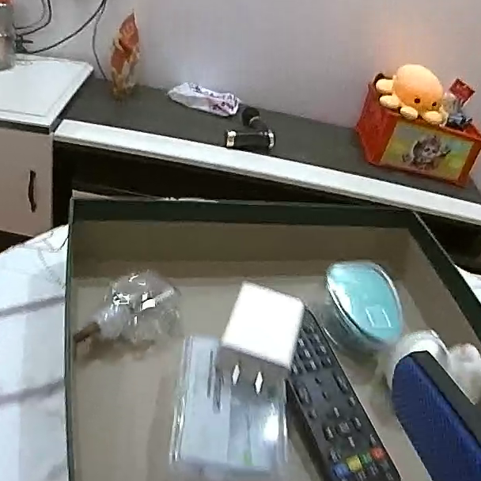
Quick check: width of the white charger block seen at column 261, row 335? Report lengths in centimeters.
Answer: 3.9 cm
